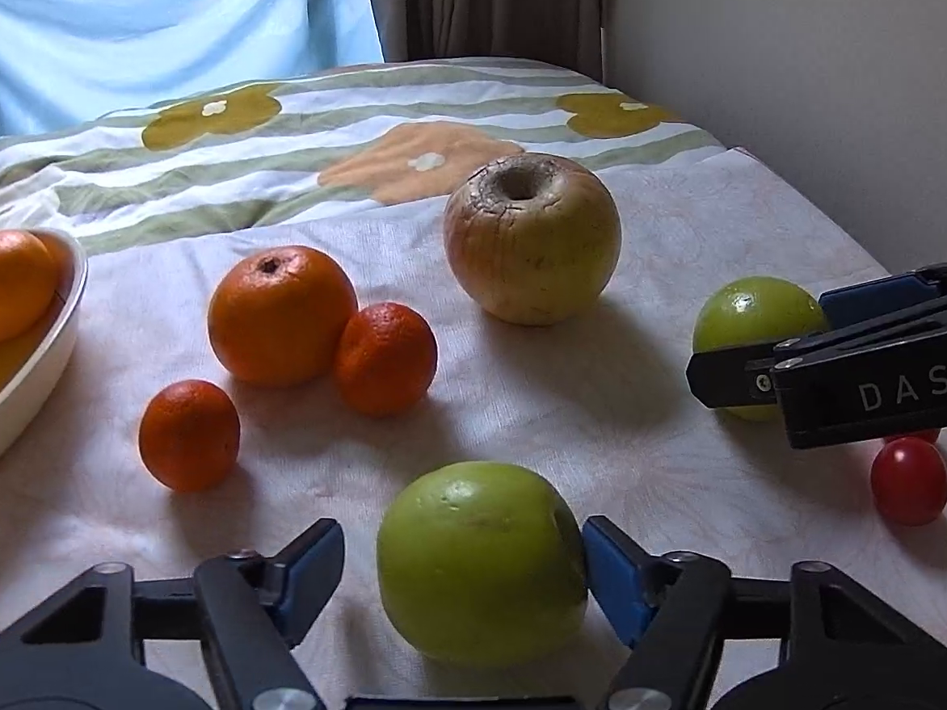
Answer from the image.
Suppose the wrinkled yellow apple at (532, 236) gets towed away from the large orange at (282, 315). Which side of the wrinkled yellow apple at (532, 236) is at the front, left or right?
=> right
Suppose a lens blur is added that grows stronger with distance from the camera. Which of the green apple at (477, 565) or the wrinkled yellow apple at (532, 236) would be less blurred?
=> the green apple
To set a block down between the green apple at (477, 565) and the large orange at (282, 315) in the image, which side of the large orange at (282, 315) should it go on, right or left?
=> right
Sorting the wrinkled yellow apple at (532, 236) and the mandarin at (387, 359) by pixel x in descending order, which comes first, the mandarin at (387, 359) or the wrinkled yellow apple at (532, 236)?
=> the wrinkled yellow apple
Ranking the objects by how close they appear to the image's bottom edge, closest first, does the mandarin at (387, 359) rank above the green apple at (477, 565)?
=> no
